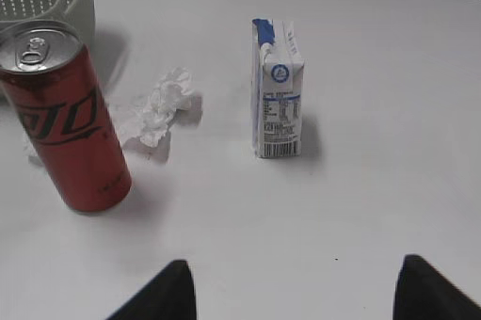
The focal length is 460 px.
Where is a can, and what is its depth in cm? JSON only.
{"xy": [49, 79], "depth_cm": 27.5}
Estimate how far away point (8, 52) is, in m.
0.275
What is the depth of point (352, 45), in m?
0.549
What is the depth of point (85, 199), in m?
0.358
